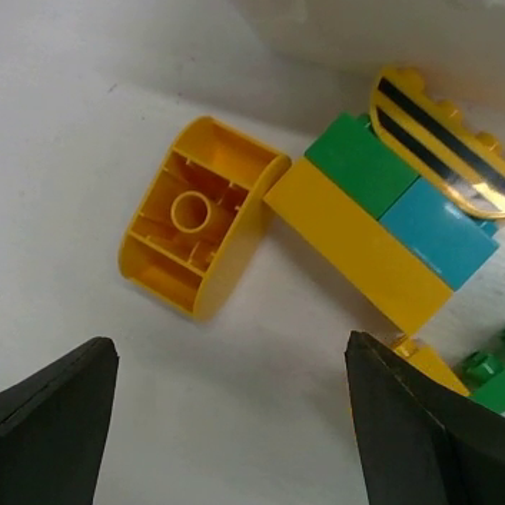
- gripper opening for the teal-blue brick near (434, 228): 2 centimetres
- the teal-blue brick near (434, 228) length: 3 centimetres
